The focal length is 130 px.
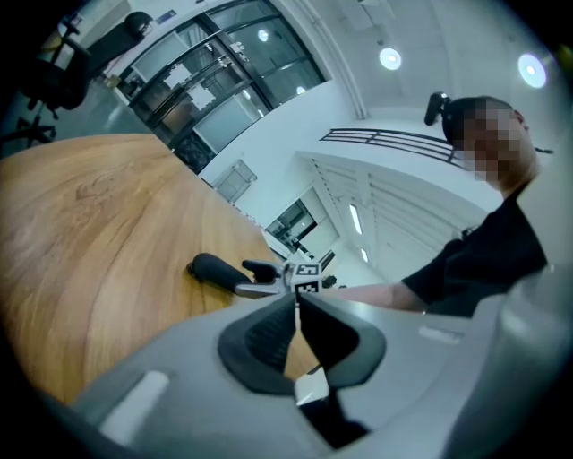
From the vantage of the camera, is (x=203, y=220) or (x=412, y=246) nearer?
(x=203, y=220)

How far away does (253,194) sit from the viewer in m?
3.229

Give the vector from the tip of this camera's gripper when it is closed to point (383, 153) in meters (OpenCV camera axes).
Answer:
(1.249, -1.069, 1.425)

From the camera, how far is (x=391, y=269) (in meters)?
3.606

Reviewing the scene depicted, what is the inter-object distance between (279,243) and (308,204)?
64.66 inches

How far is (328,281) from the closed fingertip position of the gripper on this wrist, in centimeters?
586.2

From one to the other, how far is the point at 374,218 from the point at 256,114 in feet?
12.002

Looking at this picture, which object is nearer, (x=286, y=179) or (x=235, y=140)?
(x=235, y=140)

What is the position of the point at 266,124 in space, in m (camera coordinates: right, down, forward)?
(-0.597, -2.280, 2.547)

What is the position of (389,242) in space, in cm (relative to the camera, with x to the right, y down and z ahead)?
(234.2, 38.5, 285.4)

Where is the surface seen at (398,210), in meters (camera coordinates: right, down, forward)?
(1.836, -0.286, 1.988)

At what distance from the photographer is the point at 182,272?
223mm

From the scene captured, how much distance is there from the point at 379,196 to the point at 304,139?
7.386 ft

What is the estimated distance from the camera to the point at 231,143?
2.475m

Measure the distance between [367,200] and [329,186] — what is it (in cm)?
160.5

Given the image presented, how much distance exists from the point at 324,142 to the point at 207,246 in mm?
3050

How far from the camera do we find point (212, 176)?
2.598m

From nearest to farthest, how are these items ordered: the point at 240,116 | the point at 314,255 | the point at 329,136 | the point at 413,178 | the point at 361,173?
the point at 413,178, the point at 361,173, the point at 240,116, the point at 329,136, the point at 314,255

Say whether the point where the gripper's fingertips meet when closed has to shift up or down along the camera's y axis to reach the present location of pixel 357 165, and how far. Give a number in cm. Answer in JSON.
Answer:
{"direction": "up", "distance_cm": 98.7}

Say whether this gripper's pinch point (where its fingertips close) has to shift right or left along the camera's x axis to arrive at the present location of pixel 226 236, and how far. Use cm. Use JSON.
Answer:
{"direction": "left", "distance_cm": 27.8}

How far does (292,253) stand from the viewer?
502.3 cm

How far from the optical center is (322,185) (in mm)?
3942

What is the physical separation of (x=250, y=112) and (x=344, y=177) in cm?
264.8

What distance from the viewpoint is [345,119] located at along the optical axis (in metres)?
3.116

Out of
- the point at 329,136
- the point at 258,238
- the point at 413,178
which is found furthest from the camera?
the point at 329,136

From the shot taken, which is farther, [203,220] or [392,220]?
[392,220]

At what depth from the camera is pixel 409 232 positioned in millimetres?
2051
